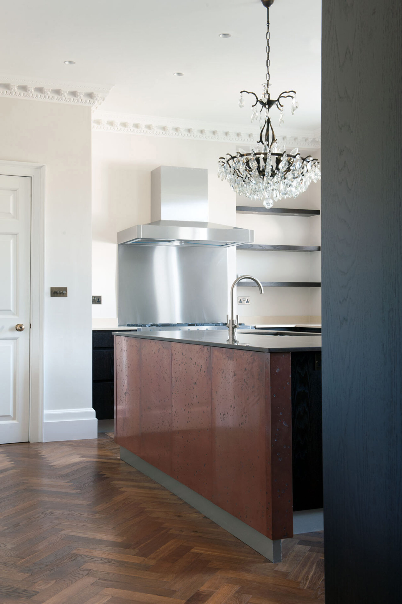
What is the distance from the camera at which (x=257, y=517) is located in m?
2.29

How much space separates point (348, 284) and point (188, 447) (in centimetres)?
219

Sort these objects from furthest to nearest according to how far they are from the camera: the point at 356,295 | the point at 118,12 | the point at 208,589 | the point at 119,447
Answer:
the point at 119,447
the point at 118,12
the point at 208,589
the point at 356,295

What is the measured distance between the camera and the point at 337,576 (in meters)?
0.97

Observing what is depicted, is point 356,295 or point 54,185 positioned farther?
point 54,185

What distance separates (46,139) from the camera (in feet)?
16.0

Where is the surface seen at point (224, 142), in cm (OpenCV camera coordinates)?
(26, -175, 633)

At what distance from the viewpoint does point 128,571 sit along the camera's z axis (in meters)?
2.20

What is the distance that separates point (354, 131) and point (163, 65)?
4.04 m

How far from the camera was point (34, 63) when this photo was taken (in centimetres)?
454

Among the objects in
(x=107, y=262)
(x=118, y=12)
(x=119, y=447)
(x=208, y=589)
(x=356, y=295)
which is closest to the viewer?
(x=356, y=295)

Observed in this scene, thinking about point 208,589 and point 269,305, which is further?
point 269,305

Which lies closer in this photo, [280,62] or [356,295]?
[356,295]

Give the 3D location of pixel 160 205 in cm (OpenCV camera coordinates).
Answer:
(-41, -97, 580)

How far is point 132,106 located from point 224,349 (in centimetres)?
375

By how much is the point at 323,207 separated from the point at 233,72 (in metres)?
4.12

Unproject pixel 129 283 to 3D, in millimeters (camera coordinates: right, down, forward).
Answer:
(-729, -188, 5867)

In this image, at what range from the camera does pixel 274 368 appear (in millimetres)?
2232

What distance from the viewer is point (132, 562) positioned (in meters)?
2.30

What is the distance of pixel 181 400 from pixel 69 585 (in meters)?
1.14

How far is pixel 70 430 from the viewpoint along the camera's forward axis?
485cm

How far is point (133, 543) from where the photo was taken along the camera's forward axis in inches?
98.5

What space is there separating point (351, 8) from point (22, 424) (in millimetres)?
4444
